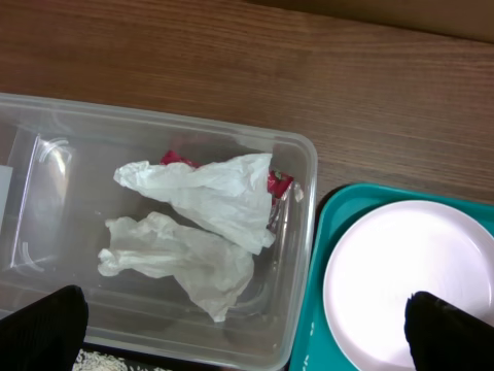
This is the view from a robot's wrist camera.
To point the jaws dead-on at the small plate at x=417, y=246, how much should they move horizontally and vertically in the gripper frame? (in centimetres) Right by 17.5 cm, down by 13.5 cm
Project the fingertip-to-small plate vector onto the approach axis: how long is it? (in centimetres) 21.1 cm
